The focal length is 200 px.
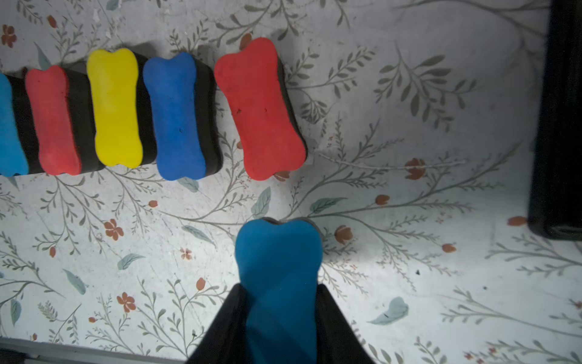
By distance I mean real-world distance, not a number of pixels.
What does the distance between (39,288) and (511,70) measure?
41.2 cm

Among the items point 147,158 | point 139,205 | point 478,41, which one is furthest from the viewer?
point 139,205

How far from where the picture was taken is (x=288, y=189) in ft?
0.458

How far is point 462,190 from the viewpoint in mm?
120

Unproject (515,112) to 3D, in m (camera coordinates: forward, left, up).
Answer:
(0.110, -0.126, 0.033)

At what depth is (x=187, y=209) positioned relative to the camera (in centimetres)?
15.8

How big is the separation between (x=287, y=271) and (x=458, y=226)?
0.370 feet

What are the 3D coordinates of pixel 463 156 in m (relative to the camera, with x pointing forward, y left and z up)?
(0.117, -0.105, 0.012)

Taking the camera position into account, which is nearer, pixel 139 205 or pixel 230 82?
pixel 230 82

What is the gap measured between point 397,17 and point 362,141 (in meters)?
0.065

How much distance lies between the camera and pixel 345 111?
12.6 centimetres

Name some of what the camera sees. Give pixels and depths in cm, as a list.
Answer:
- blue eraser [278,252]: 8.4 cm
- red eraser [260,106]: 11.5 cm

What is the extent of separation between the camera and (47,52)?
0.540 ft

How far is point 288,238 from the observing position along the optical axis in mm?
84

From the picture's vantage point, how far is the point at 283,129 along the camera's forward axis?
0.114 m

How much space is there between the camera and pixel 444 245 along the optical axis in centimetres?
12.6

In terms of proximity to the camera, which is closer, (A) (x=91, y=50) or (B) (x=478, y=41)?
(B) (x=478, y=41)

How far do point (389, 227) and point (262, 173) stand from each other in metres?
0.087
